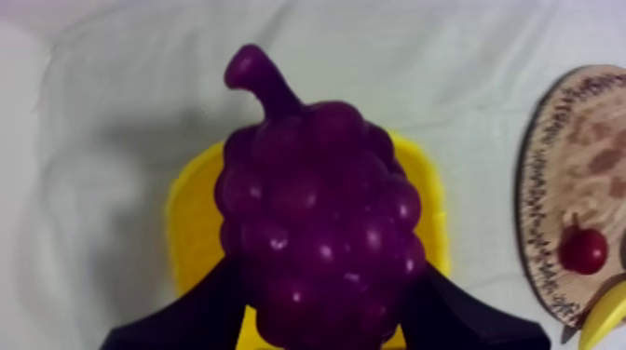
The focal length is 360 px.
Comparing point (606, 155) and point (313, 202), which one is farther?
point (606, 155)

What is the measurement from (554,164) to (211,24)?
393mm

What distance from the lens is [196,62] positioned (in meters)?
0.347

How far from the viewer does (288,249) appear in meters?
0.101

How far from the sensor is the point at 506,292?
32.7 cm

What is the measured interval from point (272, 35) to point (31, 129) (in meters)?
0.323

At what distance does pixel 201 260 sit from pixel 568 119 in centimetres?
38.7

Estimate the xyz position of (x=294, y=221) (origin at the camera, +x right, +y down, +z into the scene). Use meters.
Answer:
(-0.005, 0.012, 0.101)

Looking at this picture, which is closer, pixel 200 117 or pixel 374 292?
pixel 374 292

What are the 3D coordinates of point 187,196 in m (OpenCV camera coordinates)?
(-0.086, 0.013, 0.238)

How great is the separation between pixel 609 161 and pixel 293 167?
413mm

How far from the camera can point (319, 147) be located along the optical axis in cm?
10.2

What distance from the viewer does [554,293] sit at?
0.313 meters

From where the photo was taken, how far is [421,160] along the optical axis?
22.6 centimetres

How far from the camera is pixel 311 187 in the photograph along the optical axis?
0.100m

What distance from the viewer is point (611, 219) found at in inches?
12.39

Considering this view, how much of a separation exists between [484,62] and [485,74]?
1.3 centimetres

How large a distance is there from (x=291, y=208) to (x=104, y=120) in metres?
0.340

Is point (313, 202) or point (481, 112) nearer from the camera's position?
point (313, 202)

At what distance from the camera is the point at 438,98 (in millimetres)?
337

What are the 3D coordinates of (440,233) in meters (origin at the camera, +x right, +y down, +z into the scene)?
(0.085, 0.037, 0.229)
